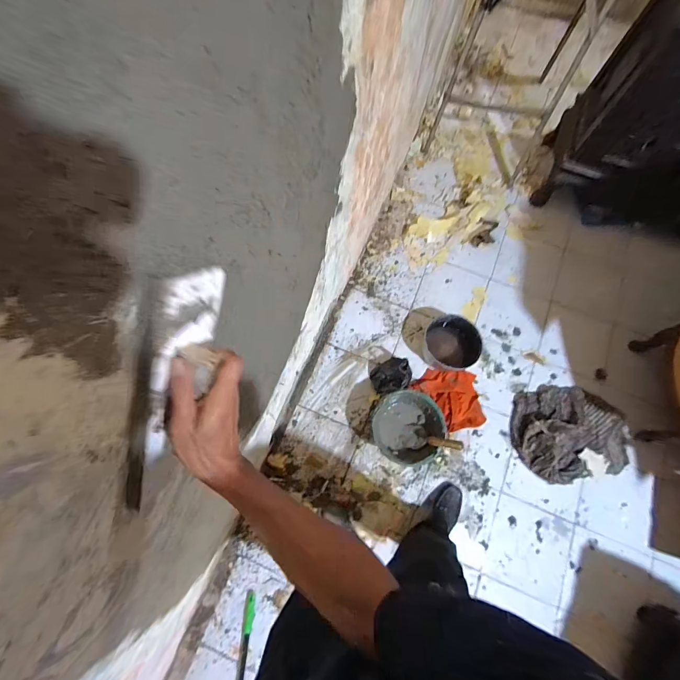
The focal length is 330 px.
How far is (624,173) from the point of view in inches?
56.26

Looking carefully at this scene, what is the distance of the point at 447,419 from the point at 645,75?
56.50 inches

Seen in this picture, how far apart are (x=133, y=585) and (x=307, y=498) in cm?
82.7

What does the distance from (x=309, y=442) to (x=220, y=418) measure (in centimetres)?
107.8

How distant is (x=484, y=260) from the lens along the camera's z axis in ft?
5.319

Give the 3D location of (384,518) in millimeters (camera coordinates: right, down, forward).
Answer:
(169, 681, 1268)

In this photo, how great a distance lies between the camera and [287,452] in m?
1.367

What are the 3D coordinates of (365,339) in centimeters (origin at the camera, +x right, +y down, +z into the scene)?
(11.6, -0.4, 151.0)

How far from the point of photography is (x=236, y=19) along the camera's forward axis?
0.289m

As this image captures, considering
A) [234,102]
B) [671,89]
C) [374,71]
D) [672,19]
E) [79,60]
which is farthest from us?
[671,89]

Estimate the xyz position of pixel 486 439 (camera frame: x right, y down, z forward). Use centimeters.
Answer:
(61.9, 42.0, 140.3)

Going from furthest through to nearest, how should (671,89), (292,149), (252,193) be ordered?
1. (671,89)
2. (292,149)
3. (252,193)

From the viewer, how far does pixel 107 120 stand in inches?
8.51

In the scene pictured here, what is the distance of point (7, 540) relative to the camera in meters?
0.267

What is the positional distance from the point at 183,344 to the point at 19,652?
35.0 cm

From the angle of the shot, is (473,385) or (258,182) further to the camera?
(473,385)

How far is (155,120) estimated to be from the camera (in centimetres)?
25.0

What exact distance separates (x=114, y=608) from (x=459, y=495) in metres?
1.154

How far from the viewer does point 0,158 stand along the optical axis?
0.172 m

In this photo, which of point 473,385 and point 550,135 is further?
point 550,135

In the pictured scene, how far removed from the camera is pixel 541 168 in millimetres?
1754

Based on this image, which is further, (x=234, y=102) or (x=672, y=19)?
(x=672, y=19)

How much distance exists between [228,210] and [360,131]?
54.1 cm
